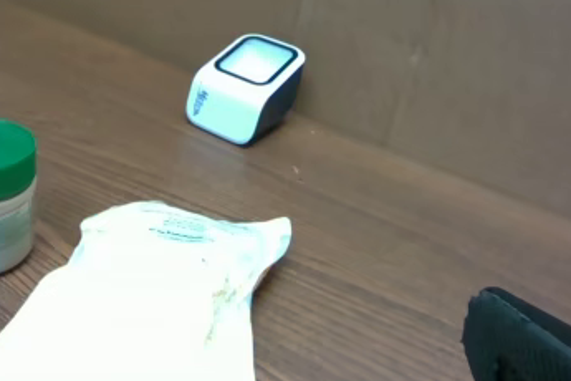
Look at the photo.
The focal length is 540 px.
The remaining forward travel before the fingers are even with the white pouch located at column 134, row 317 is 15.6 centimetres.
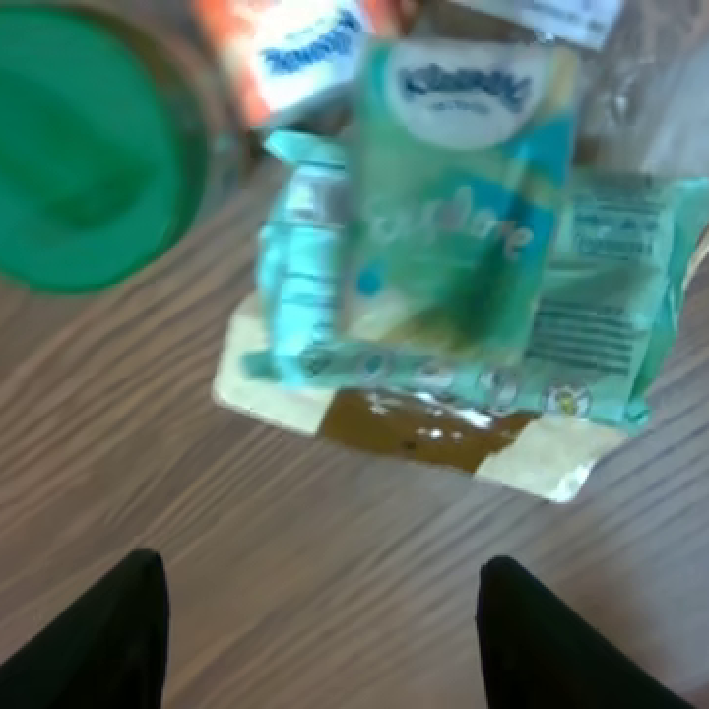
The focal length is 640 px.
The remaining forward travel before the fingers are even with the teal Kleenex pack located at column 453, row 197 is 8.0 centimetres.
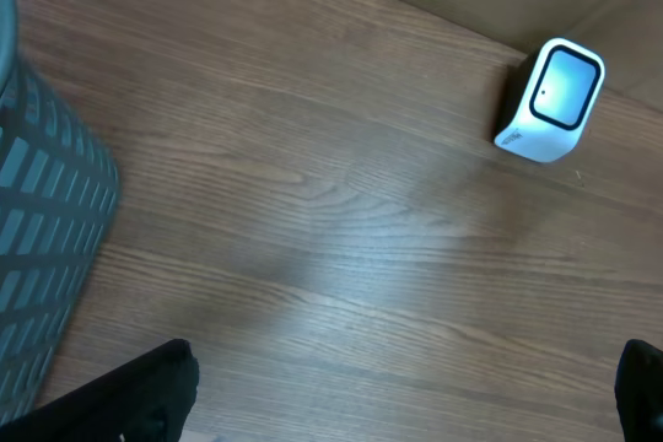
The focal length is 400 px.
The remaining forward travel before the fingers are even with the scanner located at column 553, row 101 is 40.5 centimetres.
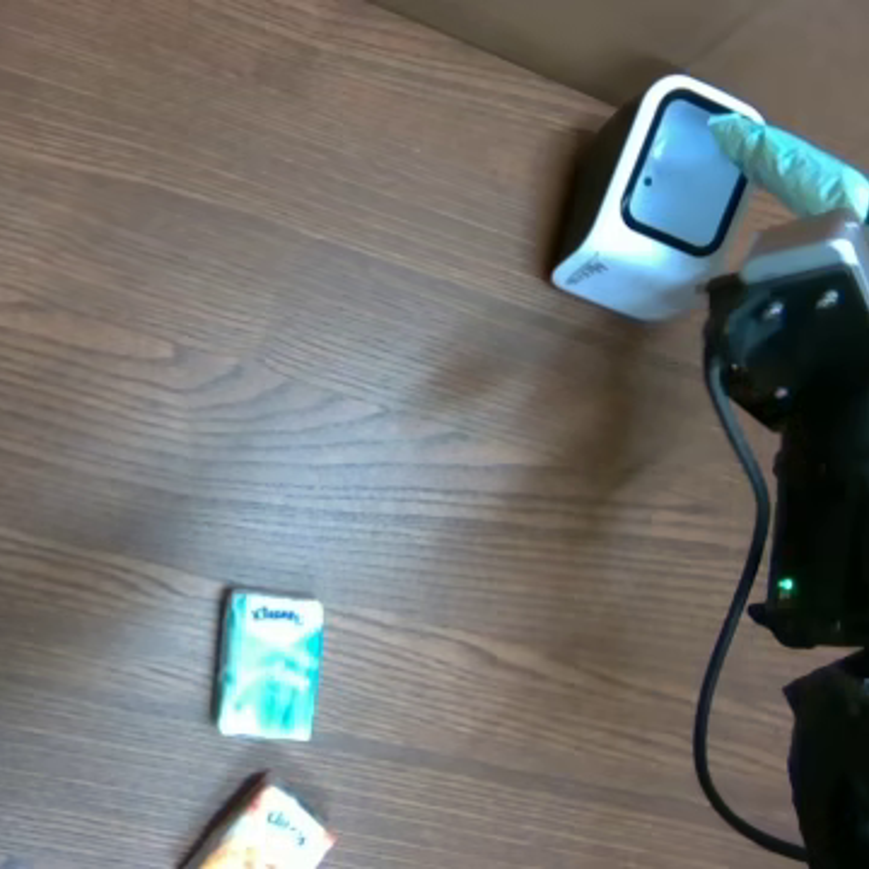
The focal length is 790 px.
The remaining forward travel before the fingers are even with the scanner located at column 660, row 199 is 40.5 centimetres.
